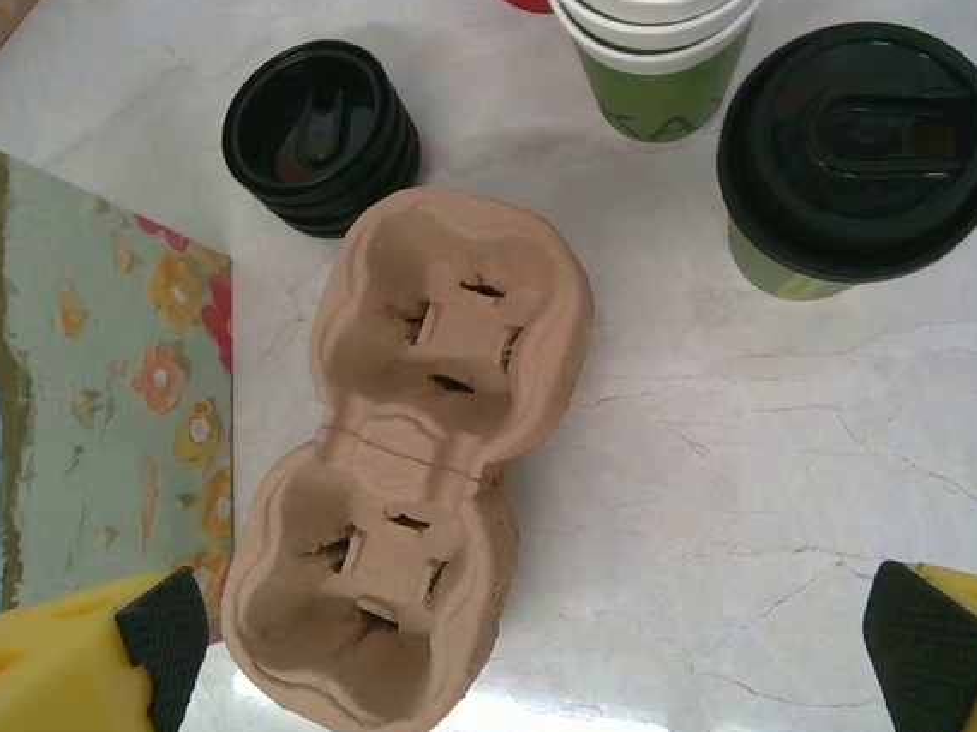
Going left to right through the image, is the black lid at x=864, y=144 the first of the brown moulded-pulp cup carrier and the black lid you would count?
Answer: no
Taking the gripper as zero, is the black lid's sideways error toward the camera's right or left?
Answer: right
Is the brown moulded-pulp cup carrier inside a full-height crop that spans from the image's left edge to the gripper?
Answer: yes
